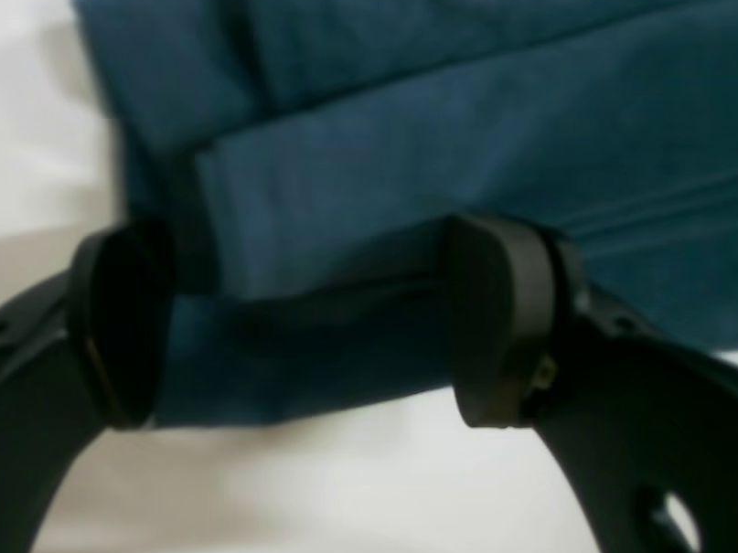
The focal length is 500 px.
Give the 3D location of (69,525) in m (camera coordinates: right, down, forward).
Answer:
(-0.089, 0.074, 0.139)

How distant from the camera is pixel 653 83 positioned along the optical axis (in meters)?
0.11

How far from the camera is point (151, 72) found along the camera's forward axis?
0.10 meters

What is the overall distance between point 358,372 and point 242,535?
0.221ft

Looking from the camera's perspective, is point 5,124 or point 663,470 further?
point 5,124

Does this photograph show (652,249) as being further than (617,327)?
Yes

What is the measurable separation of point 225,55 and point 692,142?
0.10m

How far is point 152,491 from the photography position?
0.14 meters

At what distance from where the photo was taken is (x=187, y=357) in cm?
11.2

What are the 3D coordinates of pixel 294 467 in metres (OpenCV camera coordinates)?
(-0.021, 0.053, 0.135)

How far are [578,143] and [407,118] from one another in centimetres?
4.1

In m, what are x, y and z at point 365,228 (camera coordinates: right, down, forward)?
(-0.001, -0.010, 0.103)

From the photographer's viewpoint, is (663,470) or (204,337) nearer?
(663,470)

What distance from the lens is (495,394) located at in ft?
0.27

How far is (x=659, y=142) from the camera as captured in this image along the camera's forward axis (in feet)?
0.38

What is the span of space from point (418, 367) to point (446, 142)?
0.05 metres

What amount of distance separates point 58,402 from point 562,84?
11.5cm

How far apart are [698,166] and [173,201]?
0.11 m

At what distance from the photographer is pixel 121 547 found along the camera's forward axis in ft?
0.46

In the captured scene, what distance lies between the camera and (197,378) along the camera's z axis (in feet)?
0.37

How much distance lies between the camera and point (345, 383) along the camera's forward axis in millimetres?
113
